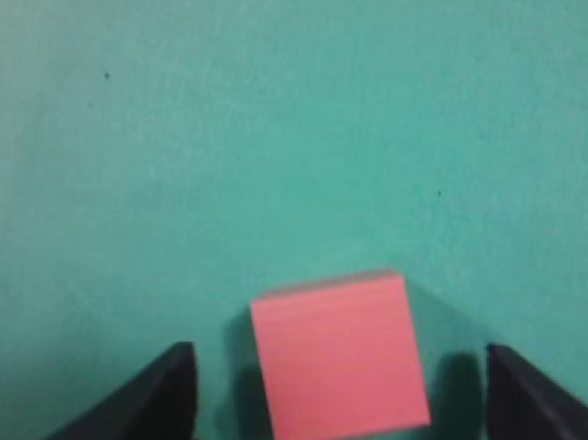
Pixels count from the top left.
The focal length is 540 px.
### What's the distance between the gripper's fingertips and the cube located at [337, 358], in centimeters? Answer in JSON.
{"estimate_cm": 1.2}

